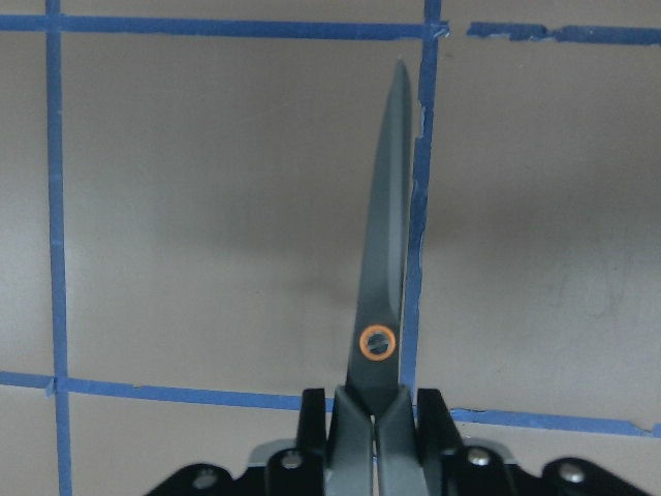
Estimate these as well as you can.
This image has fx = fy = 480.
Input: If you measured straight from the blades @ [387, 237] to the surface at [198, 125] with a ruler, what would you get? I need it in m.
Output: roughly 0.198 m
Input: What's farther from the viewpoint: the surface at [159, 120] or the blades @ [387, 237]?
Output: the surface at [159, 120]
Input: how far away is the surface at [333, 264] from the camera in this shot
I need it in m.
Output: roughly 0.318 m
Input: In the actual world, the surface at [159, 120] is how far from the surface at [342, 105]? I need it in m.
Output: roughly 0.120 m
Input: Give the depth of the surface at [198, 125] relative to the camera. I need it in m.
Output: roughly 0.312 m
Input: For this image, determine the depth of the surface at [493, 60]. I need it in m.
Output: roughly 0.292 m
